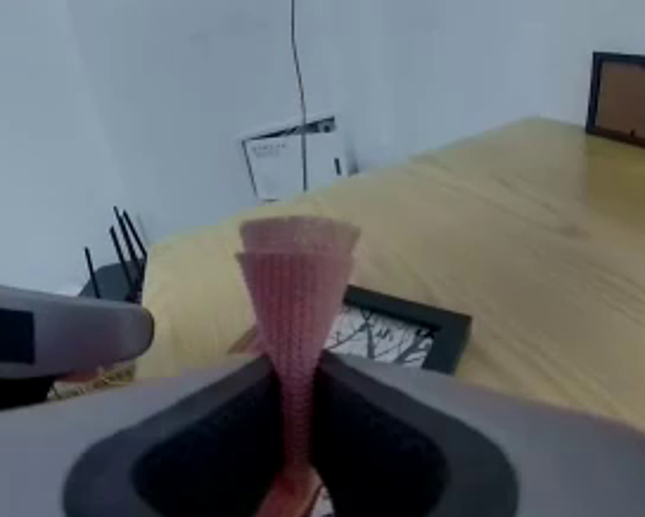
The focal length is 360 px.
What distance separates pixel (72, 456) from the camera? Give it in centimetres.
5.1 cm
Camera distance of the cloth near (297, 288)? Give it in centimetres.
10.6 cm
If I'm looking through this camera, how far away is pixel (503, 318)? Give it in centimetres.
22.2 cm
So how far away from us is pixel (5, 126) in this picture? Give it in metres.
0.756 m
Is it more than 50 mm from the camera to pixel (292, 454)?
yes
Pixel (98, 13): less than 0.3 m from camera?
no
